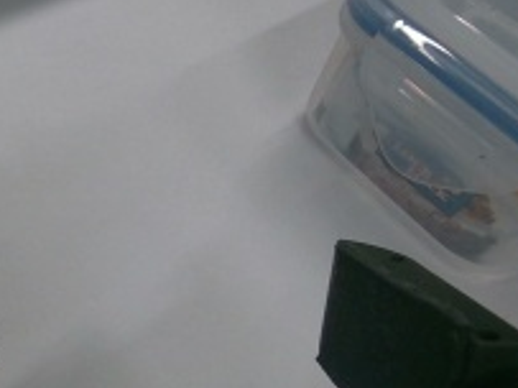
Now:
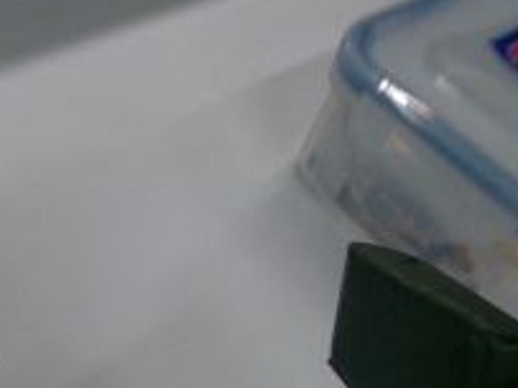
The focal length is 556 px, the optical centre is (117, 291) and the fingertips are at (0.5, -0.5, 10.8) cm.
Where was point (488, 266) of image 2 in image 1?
[510, 216]
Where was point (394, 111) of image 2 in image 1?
[409, 53]
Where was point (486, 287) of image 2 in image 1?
[506, 237]
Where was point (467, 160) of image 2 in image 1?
[489, 102]
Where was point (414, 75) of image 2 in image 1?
[431, 13]
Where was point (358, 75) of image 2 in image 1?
[371, 15]
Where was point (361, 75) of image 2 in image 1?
[374, 15]
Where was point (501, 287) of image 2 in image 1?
out of view
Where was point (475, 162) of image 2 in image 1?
[498, 103]
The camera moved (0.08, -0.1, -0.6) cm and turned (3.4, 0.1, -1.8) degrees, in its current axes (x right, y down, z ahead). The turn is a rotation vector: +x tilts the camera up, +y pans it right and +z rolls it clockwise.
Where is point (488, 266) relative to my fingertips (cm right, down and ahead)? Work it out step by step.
In image 1: (510, 216)
Lens distortion: small
With the camera's turn undone = (510, 216) rotated by (-3.4, -0.1, 1.8) degrees = (508, 262)
Parallax in x = 508 - 488 = 20 px
Pixels from centre = 508 - 117 = 391 px
Depth = (focal length * move right - pixels from centre * move ahead) / parallax = (556 * 0.08 - 391 * (-0.6)) / 20 = (44.48 - (-234.6)) / 20 = 279.08 / 20 = 14.0 cm
Right of the camera = (x - centre x) * depth / focal length = (488 - 117) * 14.0 / 556 = 9.3 cm
Down from the camera = (y - centre y) * depth / focal length = (266 - 291) * 14.0 / 556 = -0.6 cm
From the fingertips = (right, down, depth) - fingertips = (9.3, -0.6, 14.0) - (0.5, -0.5, 10.8) = (8.8, -0.1, 3.2) cm
Would closing now pinch that exact spot? no
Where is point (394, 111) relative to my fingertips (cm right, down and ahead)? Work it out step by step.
In image 1: (409, 53)
Lens distortion: small, but there's too little parallax to triangulate reliably
Depth ~ 14.1 cm
Right of the camera = (x - centre x) * depth / focal length = (394 - 117) * 14.1 / 556 = 7.0 cm
Down from the camera = (y - centre y) * depth / focal length = (111 - 291) * 14.1 / 556 = -4.6 cm
From the fingertips = (right, down, depth) - fingertips = (7.0, -4.6, 14.1) - (0.5, -0.5, 10.8) = (6.5, -4.1, 3.3) cm
Would closing now pinch that exact spot? no
